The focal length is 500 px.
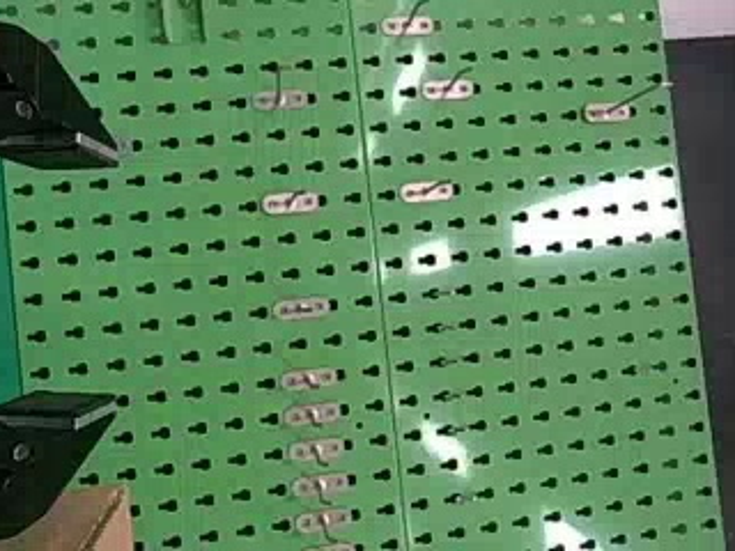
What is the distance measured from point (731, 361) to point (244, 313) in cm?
169.8

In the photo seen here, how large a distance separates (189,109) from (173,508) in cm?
55.3

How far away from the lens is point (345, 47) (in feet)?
2.334

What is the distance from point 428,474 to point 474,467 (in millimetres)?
68

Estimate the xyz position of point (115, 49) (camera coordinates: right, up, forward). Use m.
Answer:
(-0.346, 0.311, 0.653)

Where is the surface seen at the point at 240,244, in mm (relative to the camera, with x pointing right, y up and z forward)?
(-177, 43, 672)

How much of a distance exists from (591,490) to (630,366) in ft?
0.634

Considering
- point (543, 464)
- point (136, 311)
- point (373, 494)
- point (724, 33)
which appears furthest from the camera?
point (724, 33)

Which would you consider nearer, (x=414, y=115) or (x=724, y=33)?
(x=414, y=115)

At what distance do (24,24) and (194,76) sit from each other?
23.6cm

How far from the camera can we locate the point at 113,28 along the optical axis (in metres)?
0.653

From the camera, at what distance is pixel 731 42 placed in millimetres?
1703

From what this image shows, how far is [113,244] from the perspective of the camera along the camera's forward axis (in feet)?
2.103

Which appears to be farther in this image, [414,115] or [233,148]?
[414,115]

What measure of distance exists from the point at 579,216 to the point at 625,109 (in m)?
0.184

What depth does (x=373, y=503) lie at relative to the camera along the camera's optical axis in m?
0.696

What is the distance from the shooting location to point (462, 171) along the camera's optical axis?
0.734 m

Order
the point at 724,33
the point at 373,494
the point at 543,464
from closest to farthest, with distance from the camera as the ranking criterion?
the point at 373,494 → the point at 543,464 → the point at 724,33

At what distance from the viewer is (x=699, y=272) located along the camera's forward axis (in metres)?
1.673

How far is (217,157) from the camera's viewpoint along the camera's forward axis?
0.671 meters

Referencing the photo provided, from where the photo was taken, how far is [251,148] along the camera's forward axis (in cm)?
68.0

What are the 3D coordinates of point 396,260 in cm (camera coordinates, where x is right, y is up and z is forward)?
(4.0, 2.2, 72.9)
